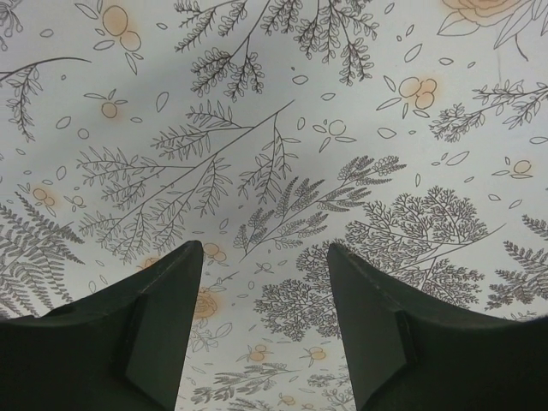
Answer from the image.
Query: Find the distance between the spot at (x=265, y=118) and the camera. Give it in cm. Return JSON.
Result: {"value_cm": 16.7}
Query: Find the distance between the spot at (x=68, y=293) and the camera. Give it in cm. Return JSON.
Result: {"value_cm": 24.9}
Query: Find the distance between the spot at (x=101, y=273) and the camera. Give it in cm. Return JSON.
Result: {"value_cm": 23.4}
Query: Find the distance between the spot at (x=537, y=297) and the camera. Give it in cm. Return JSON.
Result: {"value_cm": 20.6}
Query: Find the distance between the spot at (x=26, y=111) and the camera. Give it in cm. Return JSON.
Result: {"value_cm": 17.8}
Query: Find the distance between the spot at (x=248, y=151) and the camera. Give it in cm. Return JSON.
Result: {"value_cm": 17.7}
